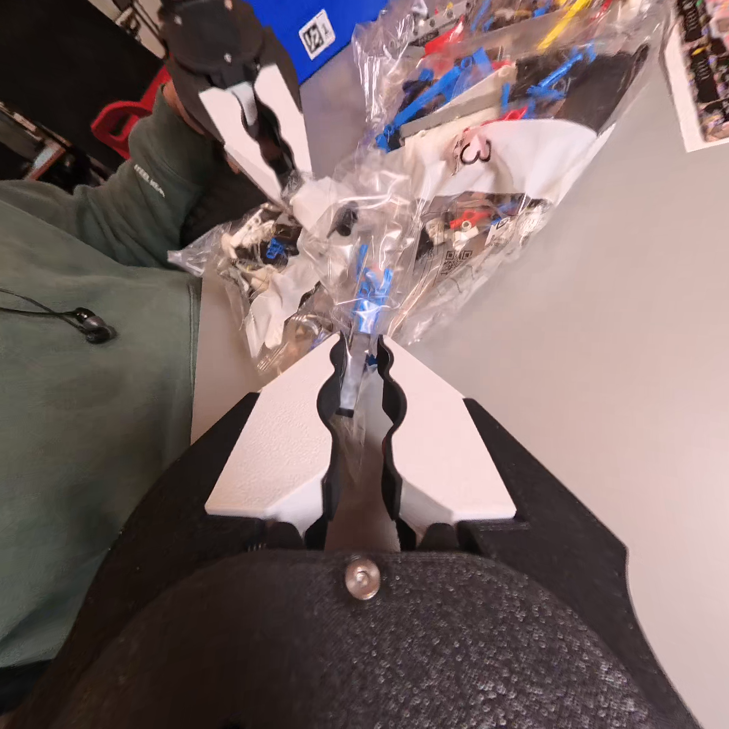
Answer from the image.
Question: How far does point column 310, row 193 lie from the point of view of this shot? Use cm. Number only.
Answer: 22.4

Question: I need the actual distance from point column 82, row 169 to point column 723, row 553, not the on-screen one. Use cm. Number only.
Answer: 379.0

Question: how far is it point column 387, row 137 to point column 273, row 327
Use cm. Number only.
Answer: 17.7

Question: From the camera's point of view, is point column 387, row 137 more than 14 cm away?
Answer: yes

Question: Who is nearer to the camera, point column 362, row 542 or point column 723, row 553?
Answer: point column 723, row 553

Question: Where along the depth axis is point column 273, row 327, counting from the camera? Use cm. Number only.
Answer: 21.7

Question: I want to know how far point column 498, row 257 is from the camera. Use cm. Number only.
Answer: 17.2

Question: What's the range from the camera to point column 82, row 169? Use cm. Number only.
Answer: 249.7

